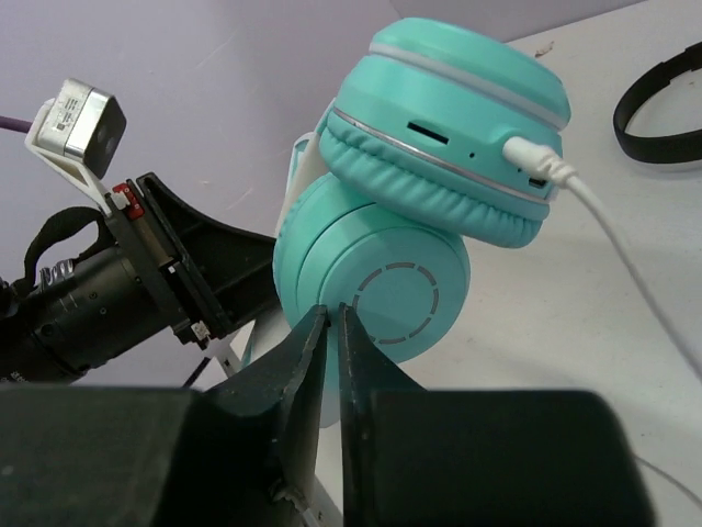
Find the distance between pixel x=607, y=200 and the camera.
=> The depth is 40.3 centimetres.
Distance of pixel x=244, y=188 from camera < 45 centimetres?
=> no
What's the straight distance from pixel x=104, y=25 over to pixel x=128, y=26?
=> That's roughly 3.1 centimetres.
